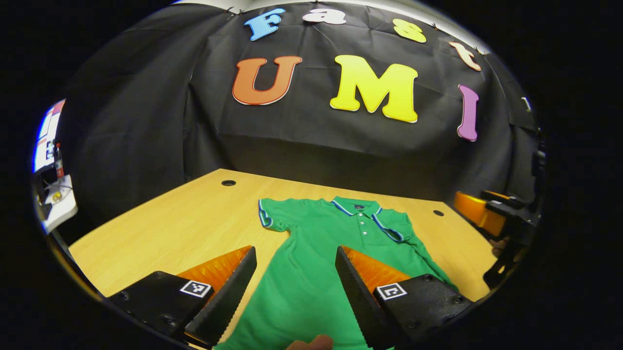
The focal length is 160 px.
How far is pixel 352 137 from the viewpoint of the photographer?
545 millimetres

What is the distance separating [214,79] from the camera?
1.599 feet

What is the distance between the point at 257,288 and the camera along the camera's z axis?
0.530ft

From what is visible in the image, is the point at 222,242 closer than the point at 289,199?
Yes

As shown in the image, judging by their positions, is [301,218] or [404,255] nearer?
[404,255]

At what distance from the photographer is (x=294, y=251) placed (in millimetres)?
252

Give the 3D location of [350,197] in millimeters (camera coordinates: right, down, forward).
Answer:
(147, 81, 547)

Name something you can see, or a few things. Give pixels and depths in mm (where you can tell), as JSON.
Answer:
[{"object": "green polo shirt", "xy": [316, 257], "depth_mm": 241}, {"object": "wooden counter", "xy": [160, 228]}]

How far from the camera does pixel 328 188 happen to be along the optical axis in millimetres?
605

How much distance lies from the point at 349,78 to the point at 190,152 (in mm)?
830

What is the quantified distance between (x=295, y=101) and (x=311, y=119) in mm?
106

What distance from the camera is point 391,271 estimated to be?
0.085 metres

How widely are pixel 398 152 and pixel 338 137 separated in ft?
0.813

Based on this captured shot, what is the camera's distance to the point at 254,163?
64.6cm

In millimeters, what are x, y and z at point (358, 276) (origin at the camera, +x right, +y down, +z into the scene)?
(34, 79, 84)

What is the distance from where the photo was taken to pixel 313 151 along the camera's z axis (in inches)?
23.30

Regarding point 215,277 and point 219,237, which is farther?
point 219,237

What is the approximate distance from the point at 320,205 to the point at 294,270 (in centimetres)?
25.4
